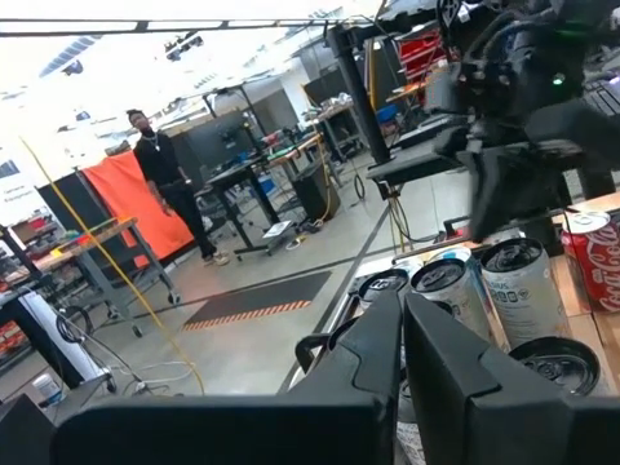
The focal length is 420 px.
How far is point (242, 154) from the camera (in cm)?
435.9
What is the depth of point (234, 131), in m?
4.24
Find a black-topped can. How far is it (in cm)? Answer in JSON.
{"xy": [561, 359], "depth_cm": 23.7}
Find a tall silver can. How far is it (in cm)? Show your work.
Location: (518, 275)
Opposite edges: (493, 302), (555, 283)
Span in the image = sqrt((555 - 493)^2 + (302 - 283)^2) = 65 px
Actual span: about 5.1 cm
Depth = focal length * actual span / span in the image = 420 * 5.1 / 65 = 33.0 cm
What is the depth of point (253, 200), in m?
5.25
